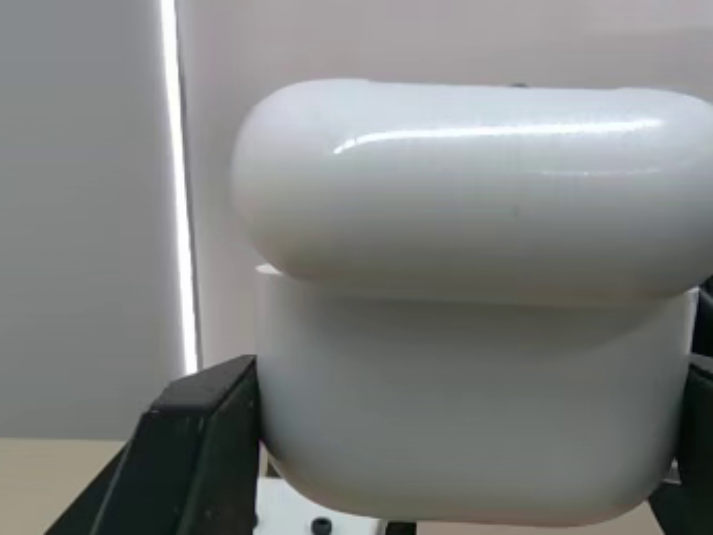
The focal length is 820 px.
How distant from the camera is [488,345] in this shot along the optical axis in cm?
8.9

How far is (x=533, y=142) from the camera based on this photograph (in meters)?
0.07

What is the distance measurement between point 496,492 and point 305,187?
1.62 inches

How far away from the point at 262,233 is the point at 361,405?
0.02 metres

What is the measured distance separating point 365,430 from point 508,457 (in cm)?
1.6

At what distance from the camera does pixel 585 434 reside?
3.44 inches

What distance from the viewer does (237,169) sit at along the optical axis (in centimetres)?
8.2

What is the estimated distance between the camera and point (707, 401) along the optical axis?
3.39 inches

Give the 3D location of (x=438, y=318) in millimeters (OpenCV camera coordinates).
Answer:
(9, 6, 88)

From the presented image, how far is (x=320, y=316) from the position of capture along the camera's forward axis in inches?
3.57

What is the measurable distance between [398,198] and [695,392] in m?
0.04

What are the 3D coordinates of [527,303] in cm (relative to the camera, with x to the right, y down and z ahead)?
(1.8, 0.4, 8.4)

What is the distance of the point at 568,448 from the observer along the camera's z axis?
3.46 inches

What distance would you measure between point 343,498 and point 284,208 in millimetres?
38

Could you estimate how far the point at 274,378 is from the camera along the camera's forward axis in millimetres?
95

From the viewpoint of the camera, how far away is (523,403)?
89mm

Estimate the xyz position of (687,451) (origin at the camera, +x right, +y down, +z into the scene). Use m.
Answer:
(0.038, 0.021, 0.091)

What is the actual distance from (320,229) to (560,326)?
0.03 metres
